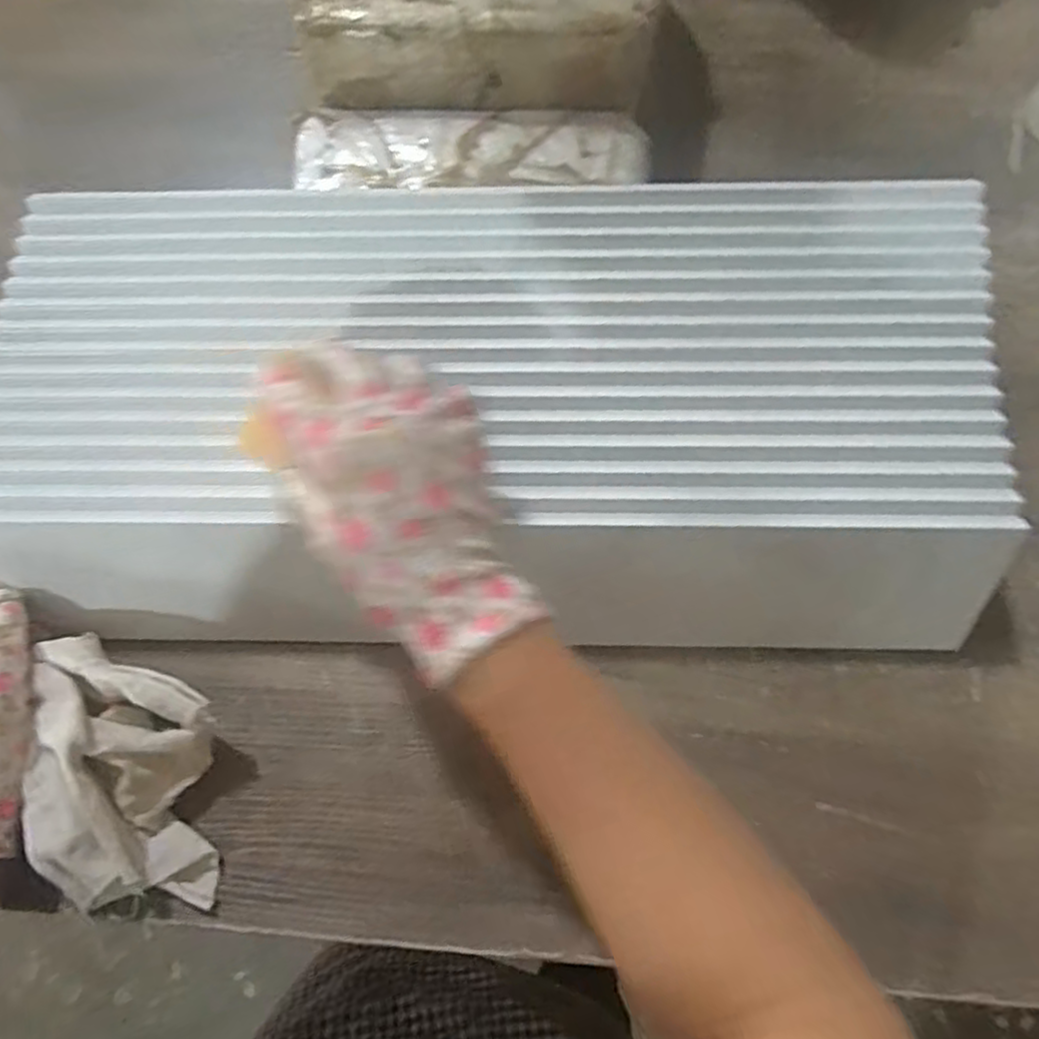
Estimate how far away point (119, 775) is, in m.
0.374
